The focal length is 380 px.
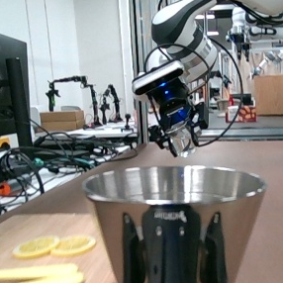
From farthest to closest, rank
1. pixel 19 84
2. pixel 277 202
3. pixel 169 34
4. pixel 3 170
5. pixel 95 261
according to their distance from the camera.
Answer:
1. pixel 19 84
2. pixel 3 170
3. pixel 169 34
4. pixel 277 202
5. pixel 95 261

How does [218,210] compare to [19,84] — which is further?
[19,84]

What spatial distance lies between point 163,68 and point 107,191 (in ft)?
2.28

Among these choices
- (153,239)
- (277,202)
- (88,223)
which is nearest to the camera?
(153,239)

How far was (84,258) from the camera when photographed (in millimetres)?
465

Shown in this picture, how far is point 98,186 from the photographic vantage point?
0.11 metres

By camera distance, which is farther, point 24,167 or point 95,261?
point 24,167

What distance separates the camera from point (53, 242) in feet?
1.69

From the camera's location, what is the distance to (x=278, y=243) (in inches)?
19.53

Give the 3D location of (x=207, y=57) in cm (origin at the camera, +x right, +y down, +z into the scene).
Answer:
(14.4, -18.1, 83.5)

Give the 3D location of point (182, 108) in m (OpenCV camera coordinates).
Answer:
(0.082, -0.065, 0.764)

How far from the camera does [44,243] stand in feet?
1.68

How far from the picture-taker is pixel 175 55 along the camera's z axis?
821 millimetres

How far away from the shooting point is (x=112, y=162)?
4.105 ft

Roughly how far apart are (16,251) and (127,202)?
0.46 m

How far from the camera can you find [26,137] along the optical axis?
1253mm

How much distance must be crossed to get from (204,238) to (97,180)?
0.04 m

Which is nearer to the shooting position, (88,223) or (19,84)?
(88,223)

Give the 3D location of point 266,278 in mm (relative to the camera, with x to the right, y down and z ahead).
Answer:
(138, 153, 403)

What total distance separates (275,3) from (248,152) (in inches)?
24.08

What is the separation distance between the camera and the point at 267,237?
1.706 feet

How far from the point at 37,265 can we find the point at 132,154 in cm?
96.3

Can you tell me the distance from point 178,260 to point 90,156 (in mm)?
1337
